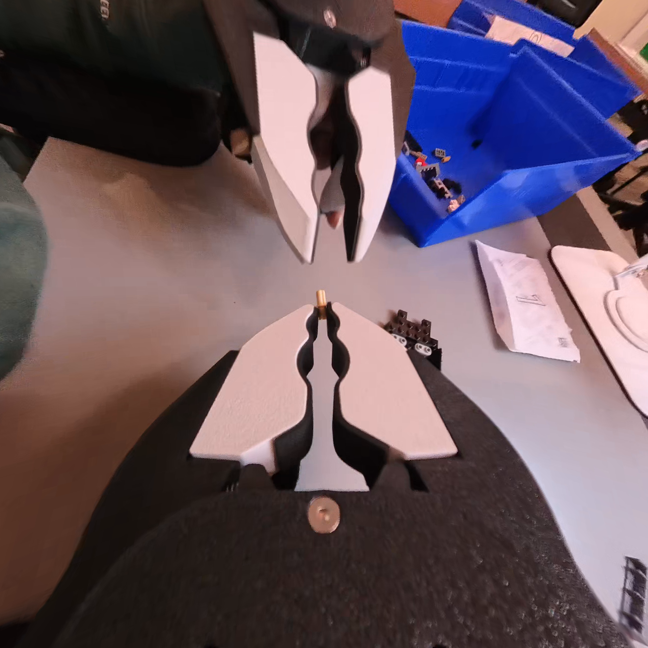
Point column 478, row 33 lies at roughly 52.0 centimeters from the camera.
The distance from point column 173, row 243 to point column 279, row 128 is 13.9 centimeters.
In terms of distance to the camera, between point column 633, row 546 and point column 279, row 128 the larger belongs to point column 633, row 546.
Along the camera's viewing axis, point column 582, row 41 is 54.3 centimeters out.
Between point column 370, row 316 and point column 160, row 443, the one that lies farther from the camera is point column 370, row 316.
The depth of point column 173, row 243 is 21.3 centimeters.
